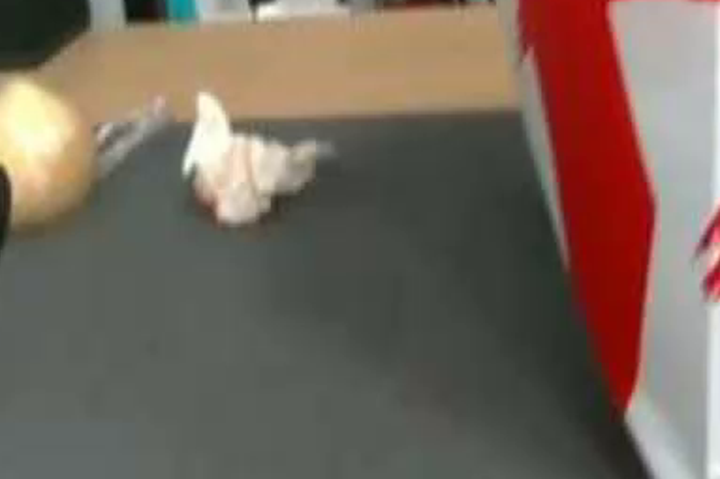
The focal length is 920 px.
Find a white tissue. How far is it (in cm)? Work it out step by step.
Location: (237, 171)
Edge pixels: (188, 148), (294, 192)
Apparent size = √((294 − 188)² + (192 − 148)²) = 115 px
True size ≈ 6.3 cm
Depth = focal length × true size / apparent size = 920 × 6.3 / 115 = 50.4 cm
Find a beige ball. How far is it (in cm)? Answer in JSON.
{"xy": [31, 134], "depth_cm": 52.3}
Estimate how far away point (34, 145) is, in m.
0.521
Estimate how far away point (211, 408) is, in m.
0.378
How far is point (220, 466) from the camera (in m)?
0.347
